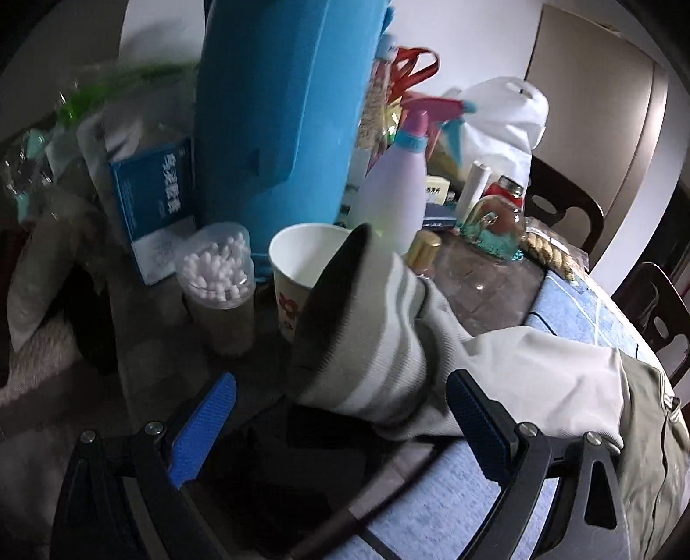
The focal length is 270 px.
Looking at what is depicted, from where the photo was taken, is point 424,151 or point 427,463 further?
point 424,151

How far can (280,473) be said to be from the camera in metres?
0.119

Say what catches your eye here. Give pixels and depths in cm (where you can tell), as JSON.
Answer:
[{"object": "tall blue thermos", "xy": [278, 104], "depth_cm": 13.5}, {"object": "striped ribbed cuff", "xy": [361, 327], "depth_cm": 10.0}, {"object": "spray bottle", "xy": [396, 187], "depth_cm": 23.2}, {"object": "white paper cup", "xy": [300, 274]}]

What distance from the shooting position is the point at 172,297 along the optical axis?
0.199 m

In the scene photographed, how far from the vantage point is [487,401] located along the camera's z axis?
8.3 cm

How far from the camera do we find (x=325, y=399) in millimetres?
98

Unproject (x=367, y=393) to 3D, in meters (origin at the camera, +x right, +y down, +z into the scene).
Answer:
(0.009, 0.046, 0.103)

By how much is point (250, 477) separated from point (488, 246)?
0.424 metres

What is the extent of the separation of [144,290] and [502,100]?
70.9 cm

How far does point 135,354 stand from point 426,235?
0.234m

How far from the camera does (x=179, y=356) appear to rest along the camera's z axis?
6.38 inches

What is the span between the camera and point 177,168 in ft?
0.599

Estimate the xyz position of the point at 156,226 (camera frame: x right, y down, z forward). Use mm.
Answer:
(-161, -49, 189)

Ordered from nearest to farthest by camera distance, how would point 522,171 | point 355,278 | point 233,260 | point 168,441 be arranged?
1. point 168,441
2. point 355,278
3. point 233,260
4. point 522,171

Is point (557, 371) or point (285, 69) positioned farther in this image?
point (557, 371)

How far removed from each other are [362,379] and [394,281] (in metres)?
0.045

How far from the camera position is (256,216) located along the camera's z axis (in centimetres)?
19.2

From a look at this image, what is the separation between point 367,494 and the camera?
0.118 m
